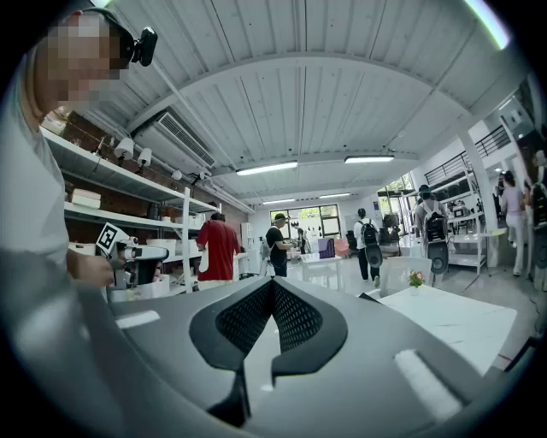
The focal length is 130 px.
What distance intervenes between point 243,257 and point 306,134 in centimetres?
380.0

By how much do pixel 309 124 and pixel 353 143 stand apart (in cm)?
115.2

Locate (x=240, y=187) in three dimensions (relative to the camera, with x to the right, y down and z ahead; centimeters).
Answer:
(-115.7, -89.1, 421.9)

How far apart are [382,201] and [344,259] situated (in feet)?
11.220

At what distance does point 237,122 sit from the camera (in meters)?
1.685

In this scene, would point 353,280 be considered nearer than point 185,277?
No

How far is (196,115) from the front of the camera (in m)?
1.252

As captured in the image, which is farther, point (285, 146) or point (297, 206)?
point (297, 206)

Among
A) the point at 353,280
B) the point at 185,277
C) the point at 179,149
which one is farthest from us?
the point at 353,280

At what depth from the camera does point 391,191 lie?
498.8cm

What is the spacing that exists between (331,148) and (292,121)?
1150 mm

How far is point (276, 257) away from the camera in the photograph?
6.748ft

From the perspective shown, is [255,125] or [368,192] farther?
[368,192]

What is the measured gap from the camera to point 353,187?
4.281 meters

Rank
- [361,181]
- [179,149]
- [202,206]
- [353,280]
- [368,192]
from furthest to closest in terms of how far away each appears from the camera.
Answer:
[368,192] > [361,181] > [353,280] > [202,206] > [179,149]

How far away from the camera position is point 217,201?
3874 millimetres

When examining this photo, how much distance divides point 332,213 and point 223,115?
5299 mm

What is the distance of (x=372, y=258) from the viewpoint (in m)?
2.067

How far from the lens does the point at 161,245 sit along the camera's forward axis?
1230mm

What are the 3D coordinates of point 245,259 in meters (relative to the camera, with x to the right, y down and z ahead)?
(-0.990, 1.548, 4.179)

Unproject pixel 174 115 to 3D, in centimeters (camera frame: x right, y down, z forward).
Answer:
(-139.3, -137.9, 124.8)

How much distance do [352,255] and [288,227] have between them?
3.133 meters

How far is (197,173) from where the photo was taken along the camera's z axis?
238.4 centimetres
